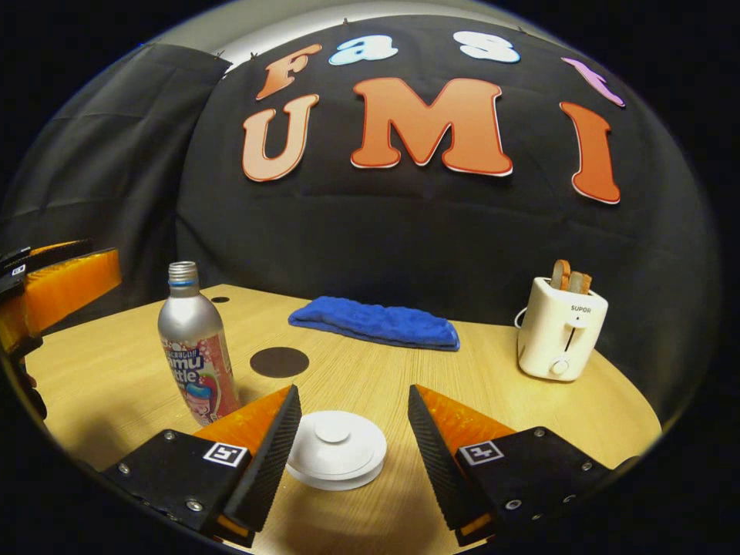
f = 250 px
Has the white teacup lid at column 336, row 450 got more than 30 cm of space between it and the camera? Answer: no
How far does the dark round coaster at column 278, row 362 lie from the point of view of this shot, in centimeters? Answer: Measured from the camera, the dark round coaster at column 278, row 362 is 34.9 cm away.
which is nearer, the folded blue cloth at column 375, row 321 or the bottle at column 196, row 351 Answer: Comparing how far the folded blue cloth at column 375, row 321 and the bottle at column 196, row 351 are from the camera, the nearer is the bottle.
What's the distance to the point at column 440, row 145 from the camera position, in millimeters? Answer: From where the picture was taken, the point at column 440, row 145 is about 462 mm away.
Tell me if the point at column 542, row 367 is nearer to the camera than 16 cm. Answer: no
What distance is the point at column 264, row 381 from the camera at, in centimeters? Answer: The depth of the point at column 264, row 381 is 29.2 cm.
